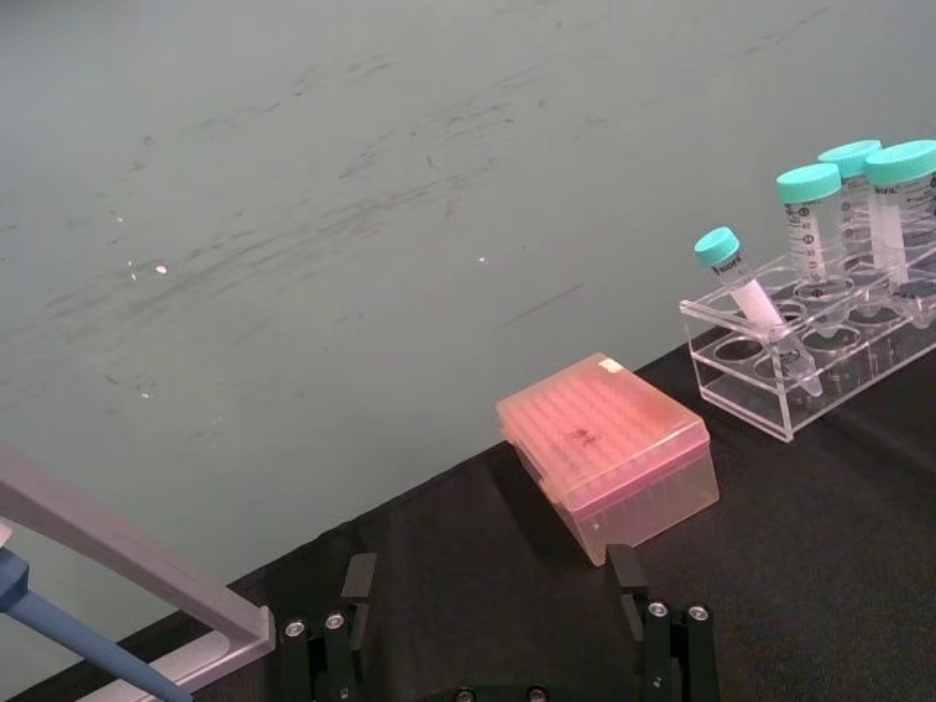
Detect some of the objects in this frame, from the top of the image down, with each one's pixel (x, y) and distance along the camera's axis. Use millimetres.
- plastic centrifuge tube: [903, 176]; 323 mm
- plastic centrifuge tube: [856, 190]; 359 mm
- plastic centrifuge tube: [808, 195]; 348 mm
- plastic centrifuge tube: [720, 249]; 408 mm
- clear acrylic tube rack: [862, 337]; 350 mm
- pink pipette tip box: [619, 459]; 298 mm

